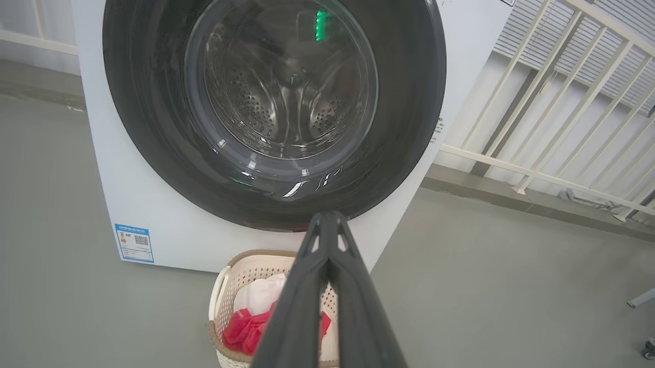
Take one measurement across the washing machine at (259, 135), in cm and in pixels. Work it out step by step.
Actual span ~ 60.2 cm
Endpoints: (92, 135), (444, 135)
Span in pixels = 444 - 92 = 352 px
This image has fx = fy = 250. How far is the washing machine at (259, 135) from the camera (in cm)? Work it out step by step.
Distance = focal length * actual span / span in pixels = 250 * 60.2 / 352 = 42.8 cm
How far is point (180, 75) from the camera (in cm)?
37.2
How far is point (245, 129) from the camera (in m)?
0.471
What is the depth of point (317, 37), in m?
0.374
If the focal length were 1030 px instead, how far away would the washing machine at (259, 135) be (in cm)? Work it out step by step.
Distance = focal length * actual span / span in pixels = 1030 * 60.2 / 352 = 176.2 cm
